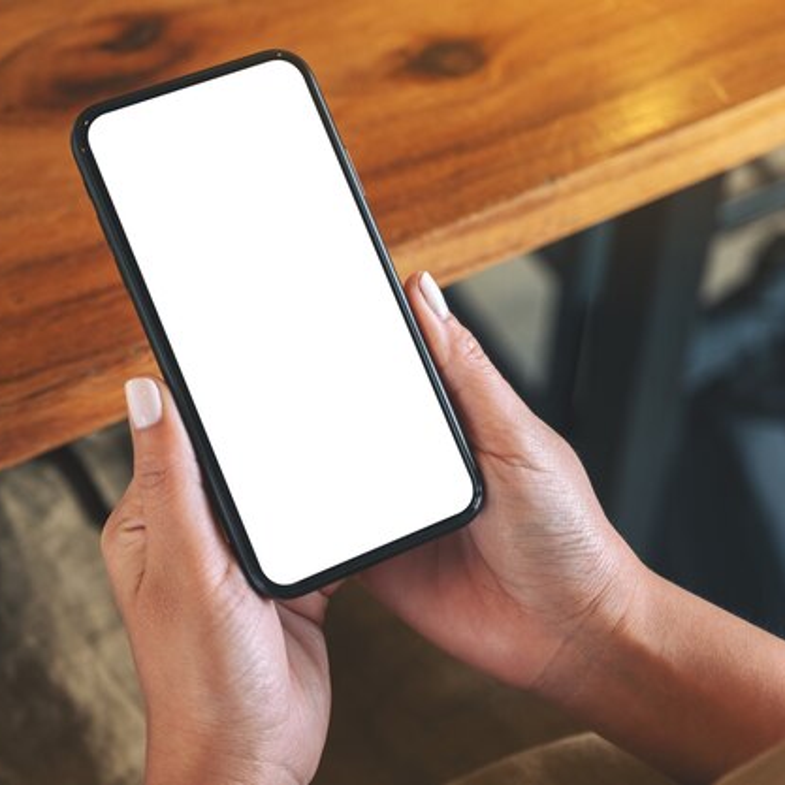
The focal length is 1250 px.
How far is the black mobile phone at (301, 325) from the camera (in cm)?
45.2
